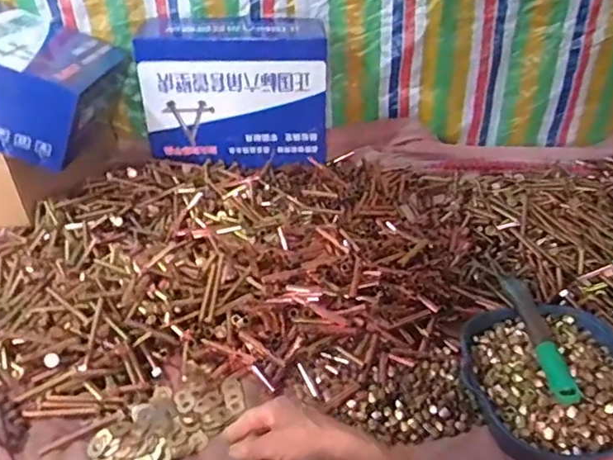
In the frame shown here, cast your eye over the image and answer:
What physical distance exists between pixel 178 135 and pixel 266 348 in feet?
2.104

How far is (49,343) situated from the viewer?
0.788 metres

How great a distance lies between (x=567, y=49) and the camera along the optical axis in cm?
139.8

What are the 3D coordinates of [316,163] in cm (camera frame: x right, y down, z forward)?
(2.5, -15.4, 131.3)

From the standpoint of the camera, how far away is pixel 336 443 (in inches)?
21.96

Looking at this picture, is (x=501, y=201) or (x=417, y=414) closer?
(x=417, y=414)

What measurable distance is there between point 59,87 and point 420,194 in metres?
0.747

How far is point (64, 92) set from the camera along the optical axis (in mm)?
1023

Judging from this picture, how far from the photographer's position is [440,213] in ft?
3.729

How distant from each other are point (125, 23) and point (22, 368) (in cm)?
80.6

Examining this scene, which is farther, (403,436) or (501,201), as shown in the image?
(501,201)

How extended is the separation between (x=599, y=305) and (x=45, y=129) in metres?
0.985

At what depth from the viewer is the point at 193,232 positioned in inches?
40.51

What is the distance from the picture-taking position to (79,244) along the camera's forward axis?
101.5cm

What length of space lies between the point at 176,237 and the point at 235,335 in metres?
0.264

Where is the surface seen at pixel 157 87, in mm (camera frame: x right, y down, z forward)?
(-313, -299, 1216)

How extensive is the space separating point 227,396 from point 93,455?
0.177 metres

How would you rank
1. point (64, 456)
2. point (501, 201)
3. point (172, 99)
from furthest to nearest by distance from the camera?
point (172, 99) → point (501, 201) → point (64, 456)

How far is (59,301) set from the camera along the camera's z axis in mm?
840

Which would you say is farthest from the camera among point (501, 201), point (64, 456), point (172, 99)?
point (172, 99)

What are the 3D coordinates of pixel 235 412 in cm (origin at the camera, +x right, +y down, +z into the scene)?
(-9.2, 24.0, 75.6)

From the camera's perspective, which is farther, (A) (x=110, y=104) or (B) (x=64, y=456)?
(A) (x=110, y=104)

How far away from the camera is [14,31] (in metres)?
1.112
